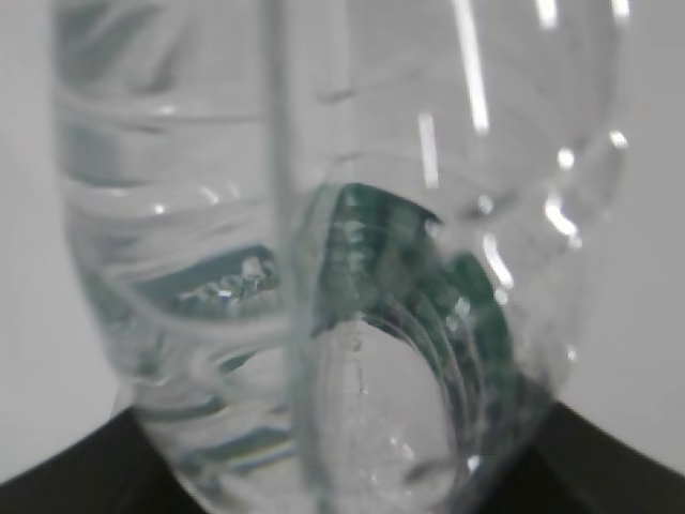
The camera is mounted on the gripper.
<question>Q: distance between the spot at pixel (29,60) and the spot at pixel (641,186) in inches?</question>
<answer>~16.7 in</answer>
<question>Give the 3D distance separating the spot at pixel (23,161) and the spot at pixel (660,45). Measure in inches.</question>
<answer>~17.2 in</answer>
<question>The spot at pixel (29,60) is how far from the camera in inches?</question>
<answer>~14.5 in</answer>
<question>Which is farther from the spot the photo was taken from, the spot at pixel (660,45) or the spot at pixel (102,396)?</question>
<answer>The spot at pixel (102,396)</answer>
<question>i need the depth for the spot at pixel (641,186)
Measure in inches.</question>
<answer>~13.6 in</answer>
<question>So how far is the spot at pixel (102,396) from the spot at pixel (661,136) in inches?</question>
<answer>~18.9 in</answer>
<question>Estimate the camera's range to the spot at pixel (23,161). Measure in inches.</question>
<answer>~14.2 in</answer>
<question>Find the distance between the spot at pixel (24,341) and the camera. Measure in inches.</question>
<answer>~14.1 in</answer>
